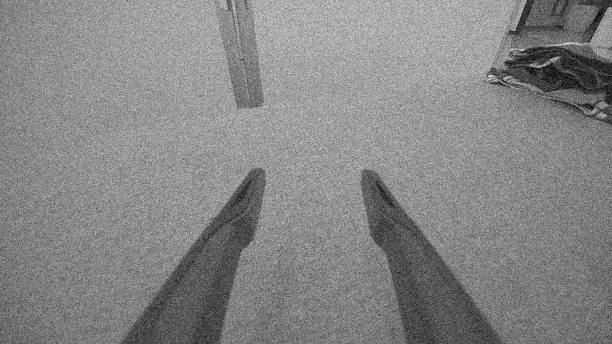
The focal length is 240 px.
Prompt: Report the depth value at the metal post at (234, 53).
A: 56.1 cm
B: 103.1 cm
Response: A

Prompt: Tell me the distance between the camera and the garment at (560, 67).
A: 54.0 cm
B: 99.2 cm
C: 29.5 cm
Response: C

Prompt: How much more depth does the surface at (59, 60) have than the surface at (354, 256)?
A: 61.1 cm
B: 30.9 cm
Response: B

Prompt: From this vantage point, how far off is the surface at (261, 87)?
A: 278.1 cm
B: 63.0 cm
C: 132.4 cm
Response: B

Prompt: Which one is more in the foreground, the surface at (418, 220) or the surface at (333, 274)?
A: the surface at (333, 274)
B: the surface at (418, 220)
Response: A

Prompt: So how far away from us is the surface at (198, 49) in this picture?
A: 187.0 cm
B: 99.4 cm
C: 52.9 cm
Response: C

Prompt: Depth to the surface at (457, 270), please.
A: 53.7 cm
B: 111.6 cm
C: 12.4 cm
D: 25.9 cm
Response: C

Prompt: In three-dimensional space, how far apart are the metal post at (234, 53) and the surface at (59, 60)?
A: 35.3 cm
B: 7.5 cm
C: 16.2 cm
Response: A

